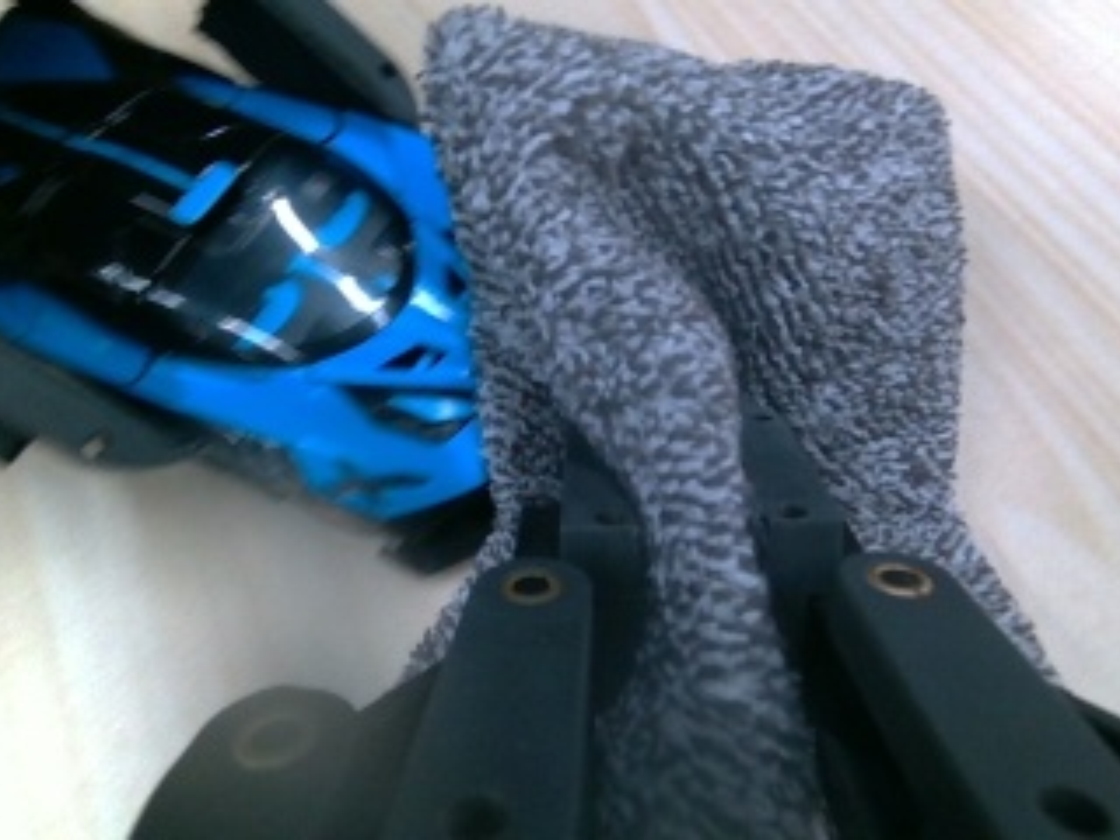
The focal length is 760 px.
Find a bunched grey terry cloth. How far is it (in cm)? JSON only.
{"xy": [701, 264], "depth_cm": 9.4}
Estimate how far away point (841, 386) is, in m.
0.099
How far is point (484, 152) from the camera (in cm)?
8.9
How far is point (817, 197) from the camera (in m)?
0.093
